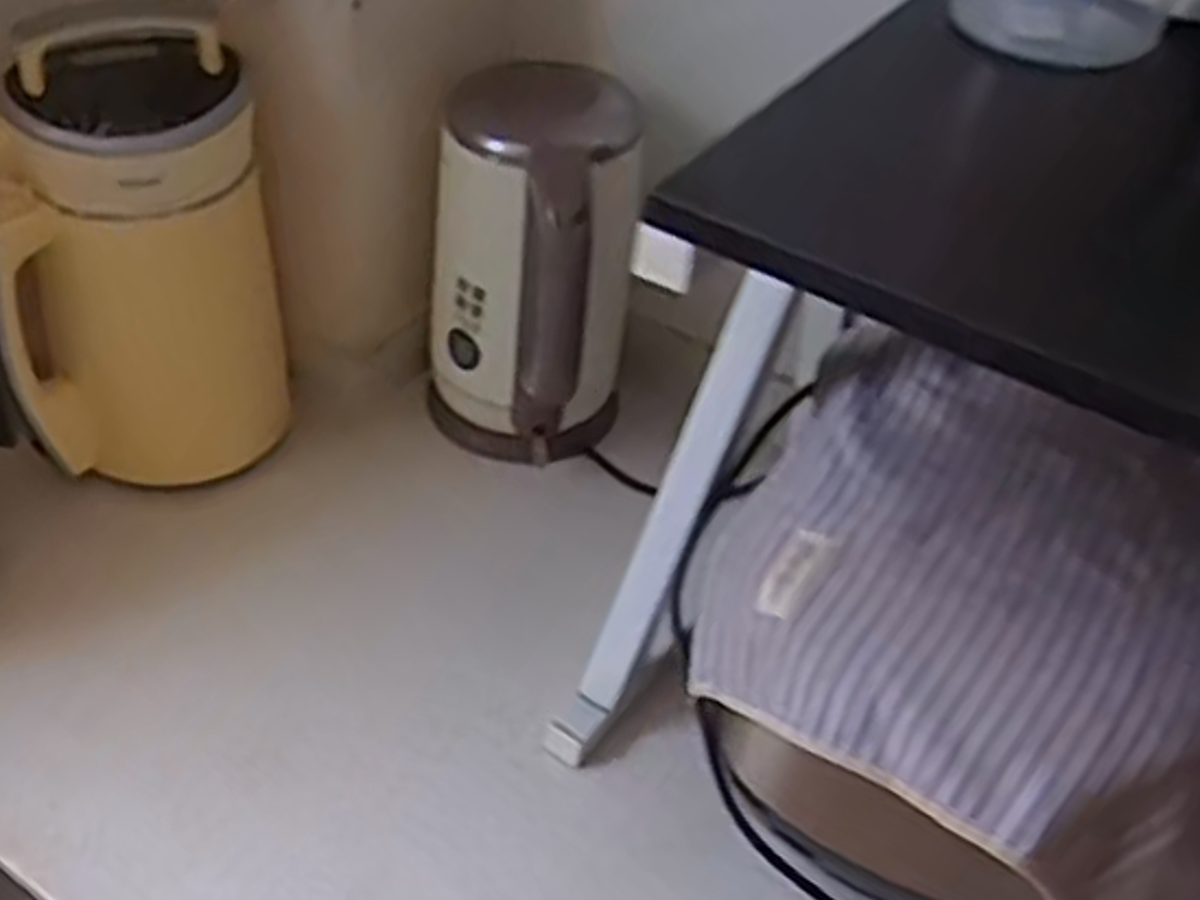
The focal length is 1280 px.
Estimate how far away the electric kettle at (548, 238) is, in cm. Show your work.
Edge pixels: (551, 60), (528, 464)
Real size ≈ 28.6 cm
Size in the image = √((551 − 528)² + (464 − 60)²) = 405 px
Distance from the camera = focal length × real size / size in the image = 1280 × 28.6 / 405 = 90.4 cm
